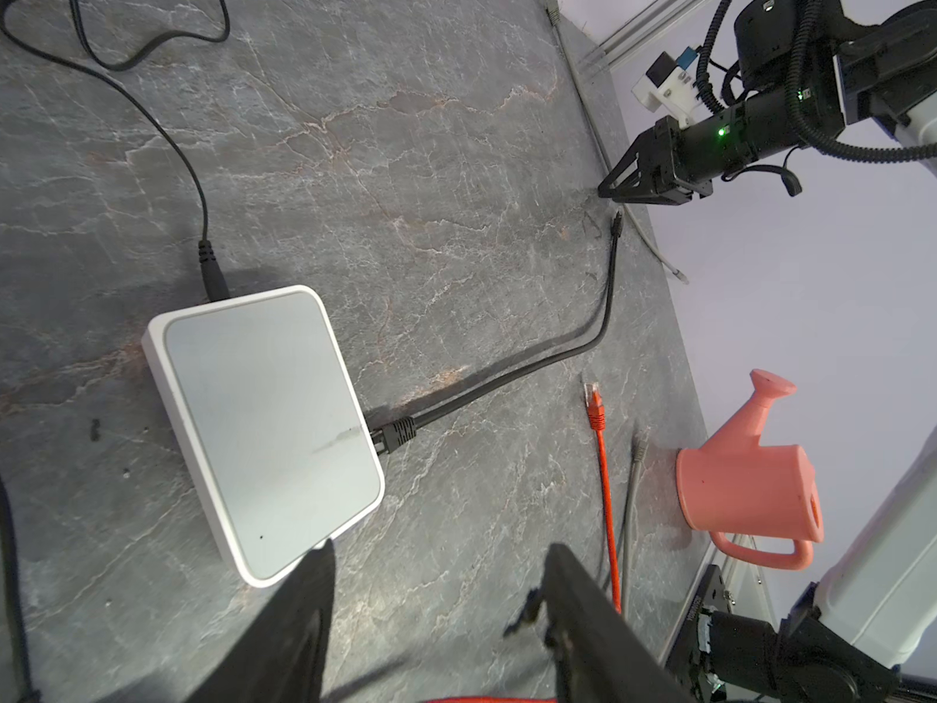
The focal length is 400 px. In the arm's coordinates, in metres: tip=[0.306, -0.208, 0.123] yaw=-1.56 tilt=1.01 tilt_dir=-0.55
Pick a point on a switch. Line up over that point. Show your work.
Switch: pixel (263, 426)
Going straight down, the gripper lands at: (280, 542)
Gap right in the picture ≈ -0.013 m
Gap up in the picture ≈ 0.041 m
Picture right, in the arm's axes = (cos(yaw), sin(yaw)) = (cos(-1.56), sin(-1.56)) = (0.011, -1.000)
Picture up, in the arm's axes = (-sin(yaw), cos(yaw)) = (1.000, 0.011)
Move = gap right × picture right + gap up × picture up = -0.013 × (0.011, -1.000) + 0.041 × (1.000, 0.011) = (0.041, 0.013) m
New position = tip + move = (0.306, -0.208) + (0.041, 0.013) = (0.347, -0.195) m
Distance to move = √(0.041² + 0.013²) = 0.043 m
Lined up before moving (within 0.02 m)? 0.043 ≥ 0.02, so no
